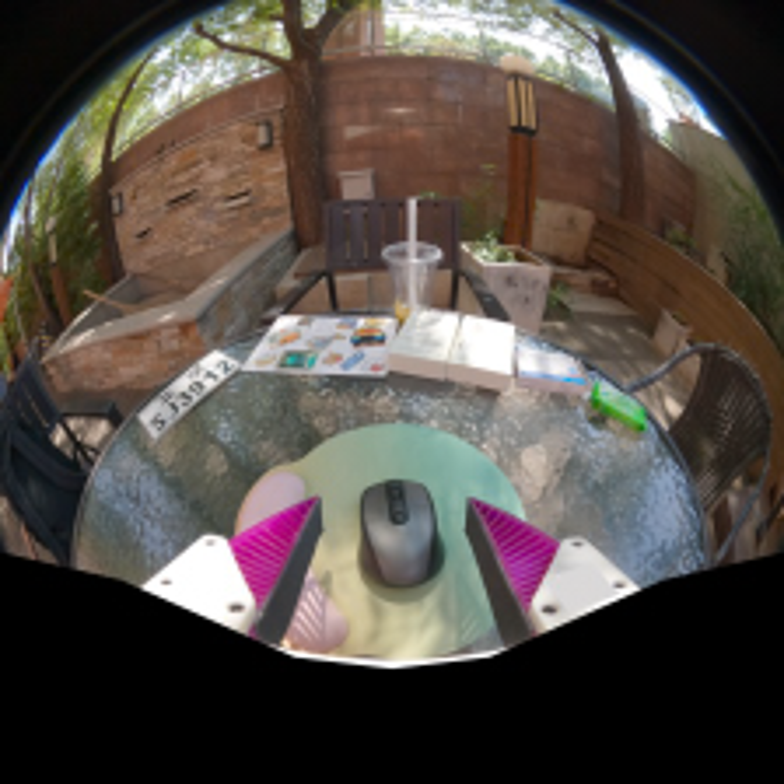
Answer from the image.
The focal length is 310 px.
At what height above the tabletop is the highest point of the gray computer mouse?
Its top is 4.1 centimetres up.
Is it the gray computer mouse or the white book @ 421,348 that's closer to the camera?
It's the gray computer mouse.
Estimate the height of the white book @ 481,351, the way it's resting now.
Its top is 2.5 centimetres up.
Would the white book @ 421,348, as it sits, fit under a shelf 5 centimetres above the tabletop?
Yes.
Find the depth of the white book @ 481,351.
37.1 centimetres from the camera.
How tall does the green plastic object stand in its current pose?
Its top is 1.8 centimetres up.
